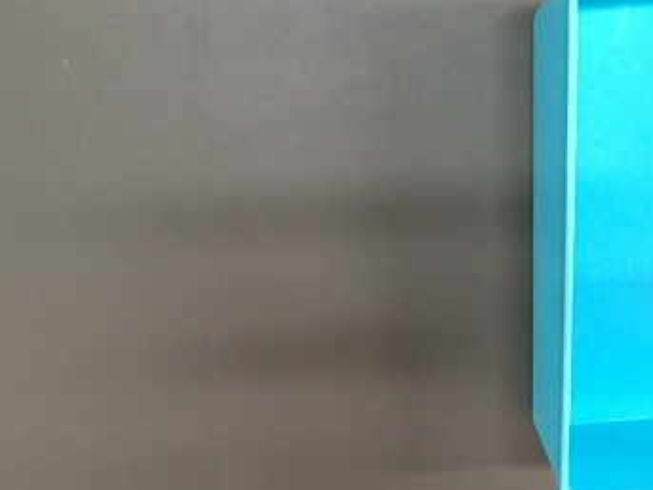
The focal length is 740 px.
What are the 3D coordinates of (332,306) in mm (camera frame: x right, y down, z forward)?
(4, 44, 530)

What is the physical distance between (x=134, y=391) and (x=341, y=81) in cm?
26.9

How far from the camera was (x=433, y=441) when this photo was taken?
552 mm

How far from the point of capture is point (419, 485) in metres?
0.559

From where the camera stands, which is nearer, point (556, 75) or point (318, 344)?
point (556, 75)

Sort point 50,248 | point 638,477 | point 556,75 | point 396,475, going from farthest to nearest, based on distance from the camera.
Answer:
point 396,475, point 50,248, point 638,477, point 556,75

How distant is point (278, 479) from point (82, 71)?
0.325 m

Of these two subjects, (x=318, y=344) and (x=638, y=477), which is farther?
(x=318, y=344)

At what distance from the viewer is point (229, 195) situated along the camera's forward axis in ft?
1.687

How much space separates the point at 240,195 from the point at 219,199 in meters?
0.015

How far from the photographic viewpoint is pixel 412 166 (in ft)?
1.679

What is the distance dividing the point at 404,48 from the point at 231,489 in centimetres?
34.6

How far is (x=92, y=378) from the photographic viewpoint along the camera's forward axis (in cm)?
53.9

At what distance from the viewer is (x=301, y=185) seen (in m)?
0.513

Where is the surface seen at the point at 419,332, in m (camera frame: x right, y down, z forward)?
(0.068, 0.064, 0.535)

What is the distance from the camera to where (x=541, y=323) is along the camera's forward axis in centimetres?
49.9

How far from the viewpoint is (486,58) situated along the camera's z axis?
49.8 cm

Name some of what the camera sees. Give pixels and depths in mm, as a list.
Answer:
- blue box (549,243): 474 mm
